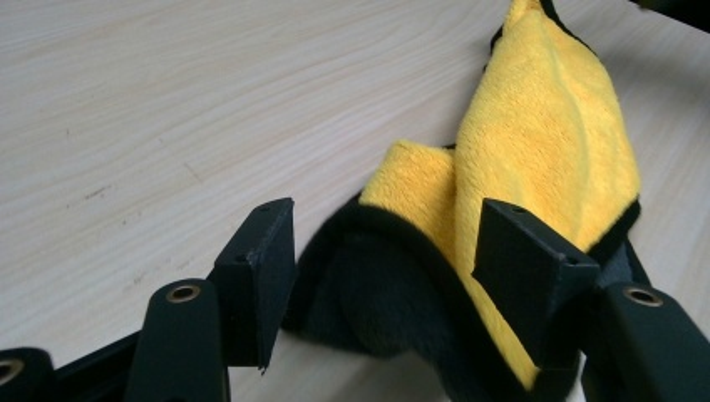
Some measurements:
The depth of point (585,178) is 18 cm.
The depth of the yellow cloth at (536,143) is 18 cm.
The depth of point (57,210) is 18 cm.
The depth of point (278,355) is 15 cm.
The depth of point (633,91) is 31 cm.
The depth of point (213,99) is 24 cm.
